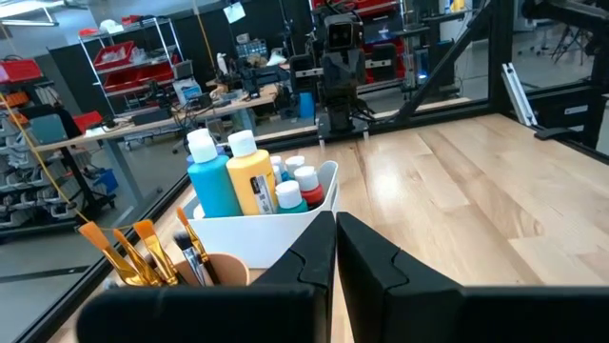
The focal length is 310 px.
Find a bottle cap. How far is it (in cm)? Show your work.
Position in the image: (242, 142)
Opposite edges: (231, 147), (254, 139)
Size in the image = sqrt((254 - 231)^2 + (147 - 139)^2) = 24 px
Physical size ≈ 2.6 cm
Distance = focal length * physical size / size in the image = 310 * 2.6 / 24 = 33.6 cm
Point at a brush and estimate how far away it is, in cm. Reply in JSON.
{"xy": [89, 230], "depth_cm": 17.7}
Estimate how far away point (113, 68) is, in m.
4.412
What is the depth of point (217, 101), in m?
2.240
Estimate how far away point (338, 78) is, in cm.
51.9
